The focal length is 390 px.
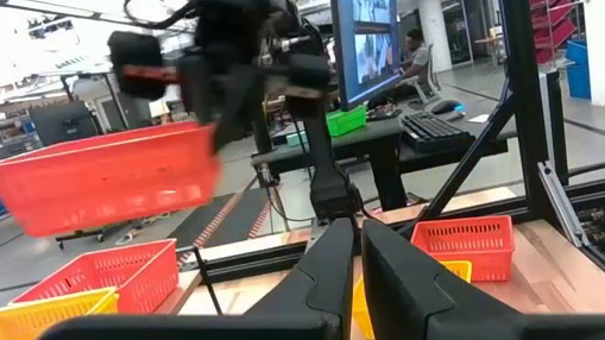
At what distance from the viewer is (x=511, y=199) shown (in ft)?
2.369

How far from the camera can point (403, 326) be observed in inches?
2.62

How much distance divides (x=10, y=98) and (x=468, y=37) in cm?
543.7

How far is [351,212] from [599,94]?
157.65 inches

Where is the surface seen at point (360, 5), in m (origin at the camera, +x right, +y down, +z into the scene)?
(0.157, -0.443, 1.022)

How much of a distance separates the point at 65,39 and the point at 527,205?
5.273m

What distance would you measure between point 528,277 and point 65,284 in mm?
612

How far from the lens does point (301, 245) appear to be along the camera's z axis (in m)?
0.783

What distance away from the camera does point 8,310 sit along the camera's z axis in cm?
37.4

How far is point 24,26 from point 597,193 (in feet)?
18.464

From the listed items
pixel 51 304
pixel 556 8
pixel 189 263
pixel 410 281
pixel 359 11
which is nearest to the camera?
pixel 410 281

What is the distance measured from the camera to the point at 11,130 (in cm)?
473.9

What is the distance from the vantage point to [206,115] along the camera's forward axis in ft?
1.010

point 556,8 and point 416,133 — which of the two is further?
point 556,8

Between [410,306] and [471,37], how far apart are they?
4984 mm

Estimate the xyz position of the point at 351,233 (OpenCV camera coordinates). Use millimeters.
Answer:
(12, 15, 93)

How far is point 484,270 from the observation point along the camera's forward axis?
1.803 ft

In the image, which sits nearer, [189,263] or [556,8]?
[189,263]

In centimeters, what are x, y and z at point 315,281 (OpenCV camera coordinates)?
(0.2, 1.9, 6.7)

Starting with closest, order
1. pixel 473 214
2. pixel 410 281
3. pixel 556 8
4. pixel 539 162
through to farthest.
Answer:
pixel 410 281 → pixel 539 162 → pixel 473 214 → pixel 556 8

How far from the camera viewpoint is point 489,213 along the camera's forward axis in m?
0.710

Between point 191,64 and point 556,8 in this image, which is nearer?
point 191,64

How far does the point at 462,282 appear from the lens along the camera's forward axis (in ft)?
0.217
